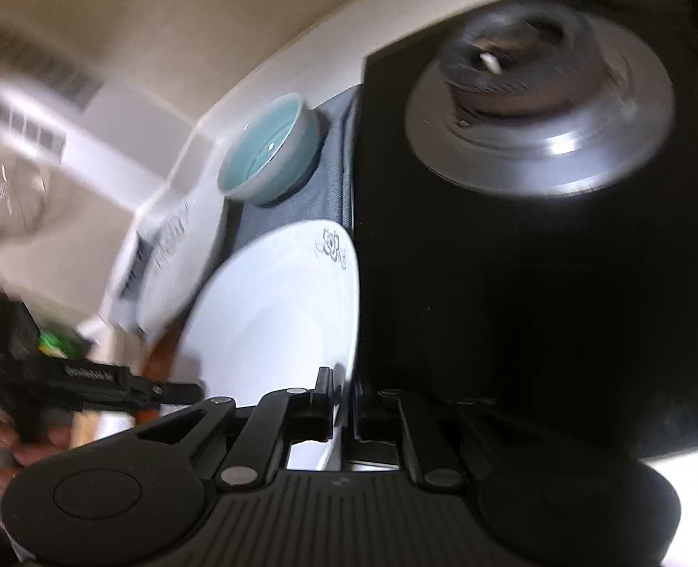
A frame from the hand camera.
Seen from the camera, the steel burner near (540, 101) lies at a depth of 6.3 inches.
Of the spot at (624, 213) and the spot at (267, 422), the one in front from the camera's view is the spot at (267, 422).
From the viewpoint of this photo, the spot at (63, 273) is 17.9 inches away.
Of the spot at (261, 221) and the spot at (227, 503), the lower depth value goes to the spot at (227, 503).
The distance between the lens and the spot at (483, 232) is 7.1 inches.
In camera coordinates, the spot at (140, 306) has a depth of 16.2 inches.
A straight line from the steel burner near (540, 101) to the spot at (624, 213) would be 3.2 inches long.
